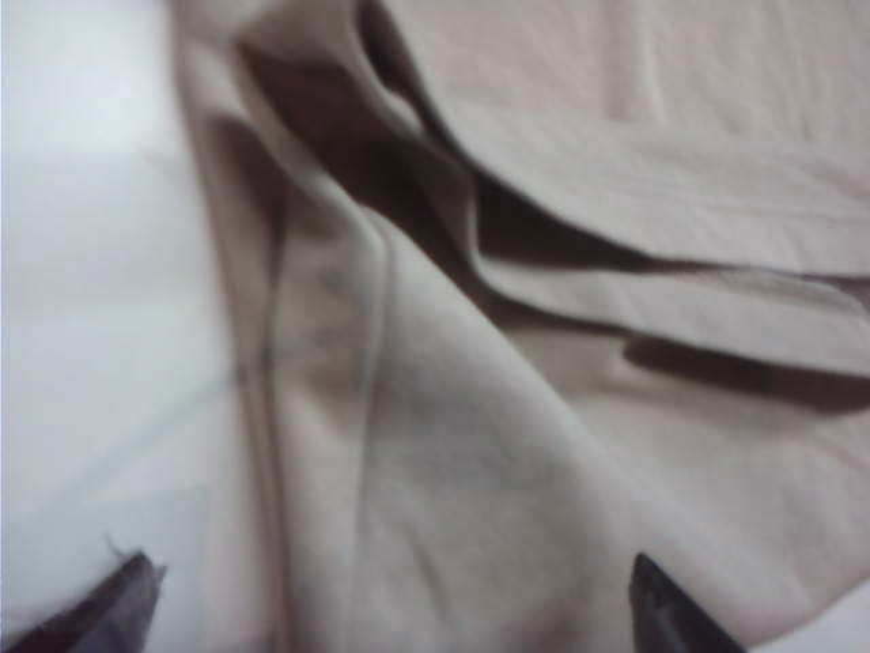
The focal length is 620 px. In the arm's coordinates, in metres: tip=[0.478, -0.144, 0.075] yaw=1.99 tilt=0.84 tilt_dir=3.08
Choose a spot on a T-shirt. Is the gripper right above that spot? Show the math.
T-shirt: at (447, 448)
Going straight down, the gripper lands at: (340, 555)
Error right in the image ≈ 0.020 m
Error up in the image ≈ 0.020 m
Image right, in the arm's axes = (cos(yaw), sin(yaw)) = (cos(1.99), sin(1.99)) = (-0.407, 0.913)
Image up, in the arm's axes = (-sin(yaw), cos(yaw)) = (-0.913, -0.407)
Move = error right · image right + error up · image up = 0.020 · (-0.407, 0.913) + 0.020 · (-0.913, -0.407) = (-0.026, 0.010) m
Goal = tip + move = (0.478, -0.144) + (-0.026, 0.010) = (0.452, -0.134) m
Distance to move = √((-0.026)² + 0.010²) = 0.028 m
Lined up (within 0.02 m)? 0.028 ≥ 0.02, so no
